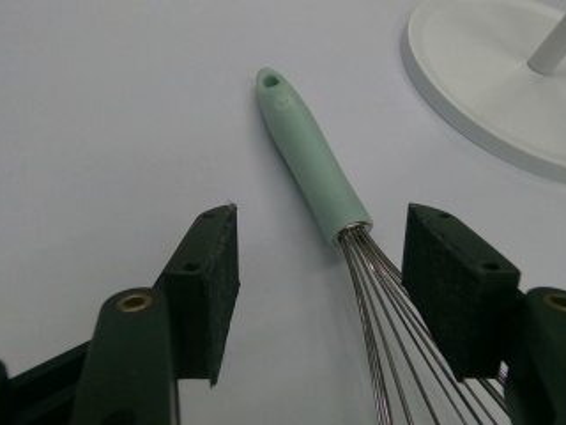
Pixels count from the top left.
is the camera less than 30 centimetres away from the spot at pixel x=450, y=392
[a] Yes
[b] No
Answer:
a
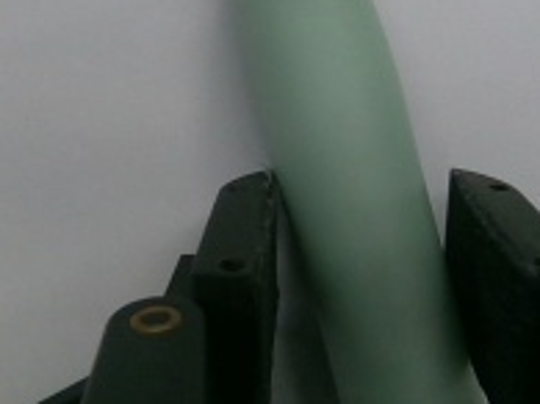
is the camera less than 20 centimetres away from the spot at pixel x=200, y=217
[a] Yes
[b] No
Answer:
a
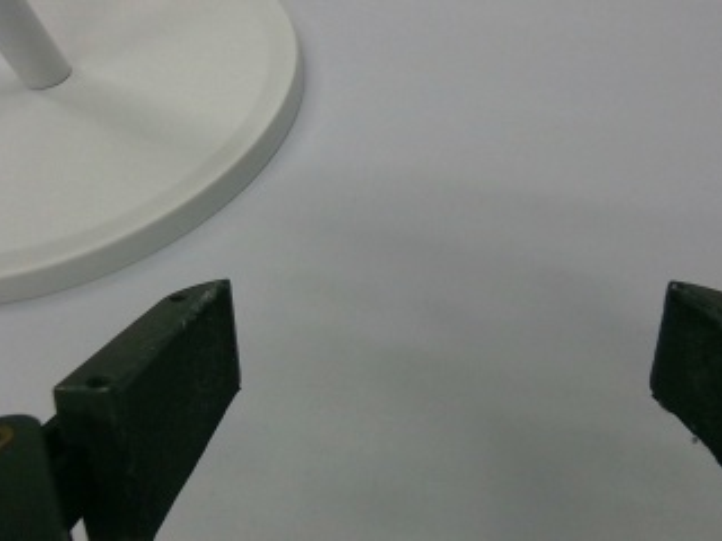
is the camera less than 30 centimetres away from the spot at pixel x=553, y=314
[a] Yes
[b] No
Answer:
a
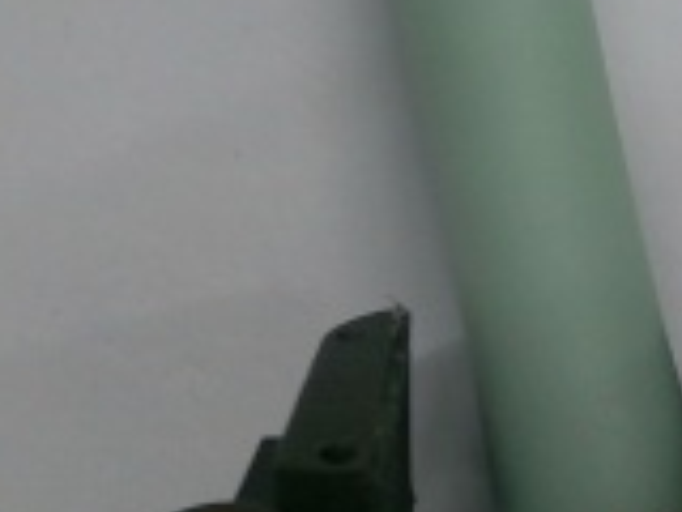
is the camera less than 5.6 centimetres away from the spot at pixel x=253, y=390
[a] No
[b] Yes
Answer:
a
